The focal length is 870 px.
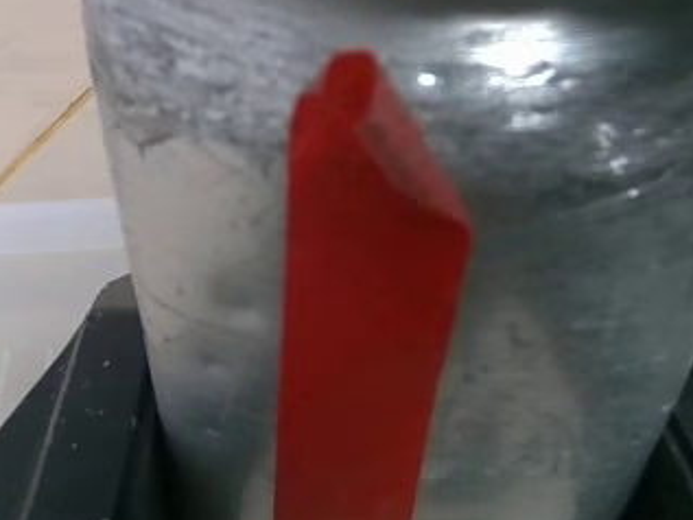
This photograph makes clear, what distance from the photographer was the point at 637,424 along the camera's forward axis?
0.06 m

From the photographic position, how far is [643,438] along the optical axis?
65 millimetres

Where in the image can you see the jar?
(551, 311)

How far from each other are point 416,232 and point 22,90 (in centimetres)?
36.8

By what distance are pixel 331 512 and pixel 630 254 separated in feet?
0.09

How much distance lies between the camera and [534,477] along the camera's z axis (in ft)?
0.20

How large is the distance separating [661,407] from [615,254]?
1.5cm

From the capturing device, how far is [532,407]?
5.8 centimetres

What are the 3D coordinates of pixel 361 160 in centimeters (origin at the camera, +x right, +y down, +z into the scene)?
(0.1, -0.6, 5.4)

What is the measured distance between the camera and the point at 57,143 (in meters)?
0.35

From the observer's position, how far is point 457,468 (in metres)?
0.06

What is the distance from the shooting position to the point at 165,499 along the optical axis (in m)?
0.07

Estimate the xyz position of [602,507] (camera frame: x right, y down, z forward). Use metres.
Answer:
(0.019, 0.019, 0.068)

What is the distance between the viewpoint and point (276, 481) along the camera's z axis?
0.199ft
